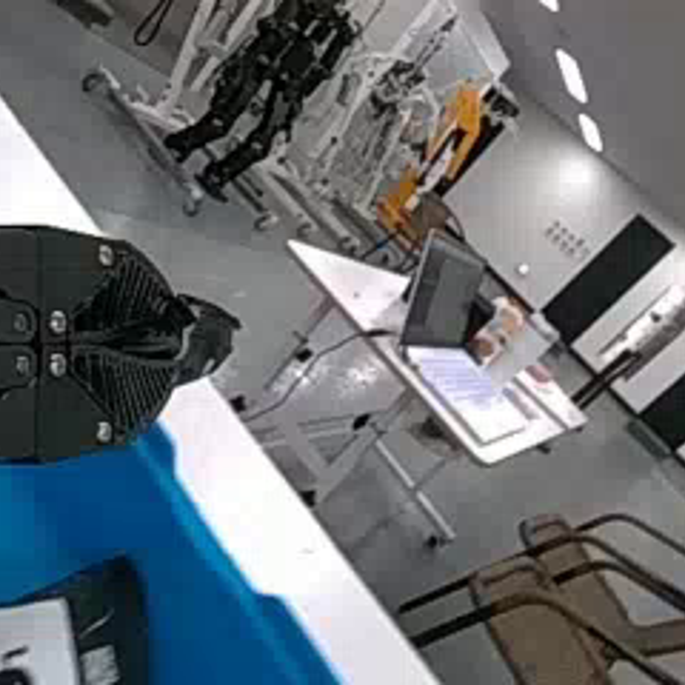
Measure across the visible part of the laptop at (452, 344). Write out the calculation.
Real size ≈ 38.0 cm
Endpoints: (425, 243), (479, 441)
Apparent size = √((479 − 425)² + (441 − 243)²) = 205 px
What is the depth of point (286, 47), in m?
3.113
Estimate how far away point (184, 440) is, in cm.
45.0
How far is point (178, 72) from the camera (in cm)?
355.0
